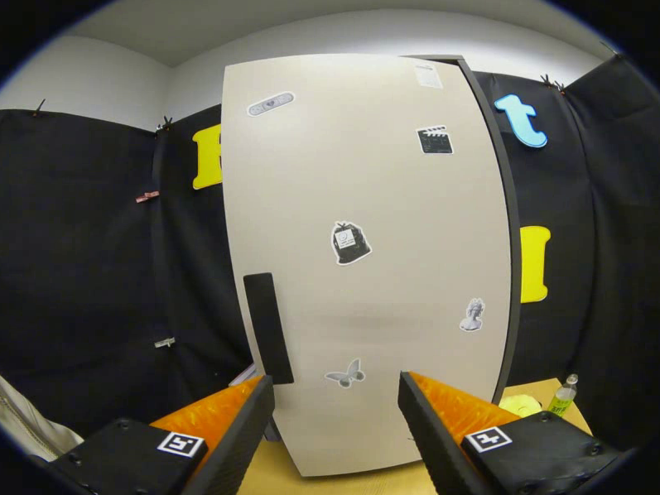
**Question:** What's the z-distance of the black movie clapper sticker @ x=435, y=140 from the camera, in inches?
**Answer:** Roughly 10.6 in

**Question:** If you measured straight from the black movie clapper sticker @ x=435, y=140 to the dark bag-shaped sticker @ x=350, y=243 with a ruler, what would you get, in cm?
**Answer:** Roughly 16.7 cm

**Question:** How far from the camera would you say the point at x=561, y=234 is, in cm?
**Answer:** Roughly 63.1 cm

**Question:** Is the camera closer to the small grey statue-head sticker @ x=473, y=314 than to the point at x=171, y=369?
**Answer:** Yep

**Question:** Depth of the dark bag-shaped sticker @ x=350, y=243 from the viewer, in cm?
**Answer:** Roughly 27.9 cm

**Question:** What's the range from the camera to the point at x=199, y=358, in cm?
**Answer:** Roughly 87.6 cm

